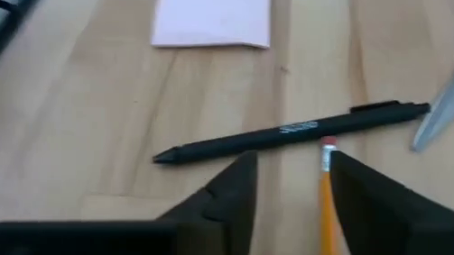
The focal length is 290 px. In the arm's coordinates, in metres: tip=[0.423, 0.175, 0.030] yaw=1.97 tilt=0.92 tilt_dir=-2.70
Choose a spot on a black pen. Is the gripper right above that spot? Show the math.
Black pen: pixel (291, 132)
Going straight down, the gripper lands at: (290, 190)
Error right in the picture: about 0.001 m
Error up in the picture: about 0.027 m
Picture right, in the arm's axes = (cos(yaw), sin(yaw)) = (cos(1.97), sin(1.97)) = (-0.389, 0.921)
Picture up, in the arm's axes = (-sin(yaw), cos(yaw)) = (-0.921, -0.389)
Move = error right * picture right + error up * picture up = 0.001 * (-0.389, 0.921) + 0.027 * (-0.921, -0.389) = (-0.025, -0.010) m
New position = tip + move = (0.423, 0.175) + (-0.025, -0.010) = (0.398, 0.165) m
Length of the move = sqrt((-0.025)^2 + (-0.010)^2) = 0.027 m
Lined up (within 0.02 m)? 0.027 >= 0.02, so no
